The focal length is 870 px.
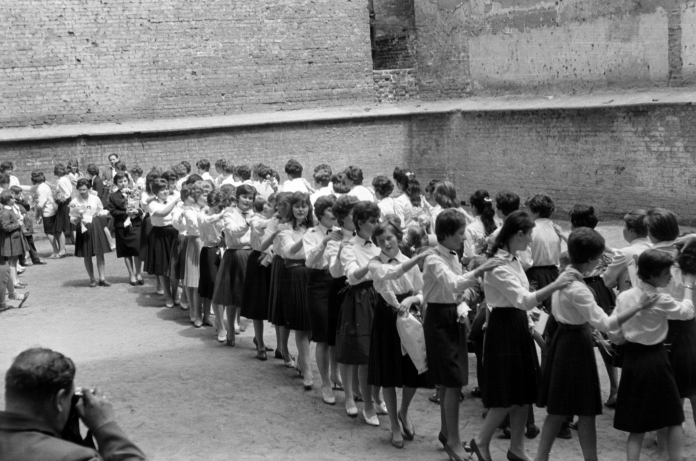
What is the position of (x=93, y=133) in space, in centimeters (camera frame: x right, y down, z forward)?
(-535, -205, 1825)

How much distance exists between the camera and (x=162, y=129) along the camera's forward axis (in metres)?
18.8

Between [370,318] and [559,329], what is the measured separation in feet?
5.81

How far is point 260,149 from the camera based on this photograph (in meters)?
19.8

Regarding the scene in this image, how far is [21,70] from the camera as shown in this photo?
18.0 meters

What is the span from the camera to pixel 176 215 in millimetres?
10867

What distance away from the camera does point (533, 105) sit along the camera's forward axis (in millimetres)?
17484

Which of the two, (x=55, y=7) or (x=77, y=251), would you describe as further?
(x=55, y=7)

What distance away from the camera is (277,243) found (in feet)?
27.2

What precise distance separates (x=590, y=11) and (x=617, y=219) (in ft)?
13.3

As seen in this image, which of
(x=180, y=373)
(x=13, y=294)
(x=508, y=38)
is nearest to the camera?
(x=180, y=373)

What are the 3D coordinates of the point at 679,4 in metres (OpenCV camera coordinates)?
(5.68, -3.89, 14.91)

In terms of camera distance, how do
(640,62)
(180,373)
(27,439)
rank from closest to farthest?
(27,439), (180,373), (640,62)

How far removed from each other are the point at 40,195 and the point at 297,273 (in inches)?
353

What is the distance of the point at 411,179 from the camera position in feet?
31.4

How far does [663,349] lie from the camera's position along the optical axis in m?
5.57

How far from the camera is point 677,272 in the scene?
20.3 feet

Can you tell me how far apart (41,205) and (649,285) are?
12.5 metres

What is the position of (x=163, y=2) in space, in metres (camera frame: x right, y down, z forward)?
(-4.04, -5.01, 19.06)

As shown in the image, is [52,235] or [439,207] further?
[52,235]

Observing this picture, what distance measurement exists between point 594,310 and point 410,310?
1732 mm

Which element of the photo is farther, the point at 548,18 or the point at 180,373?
the point at 548,18

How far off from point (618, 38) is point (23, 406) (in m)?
15.1
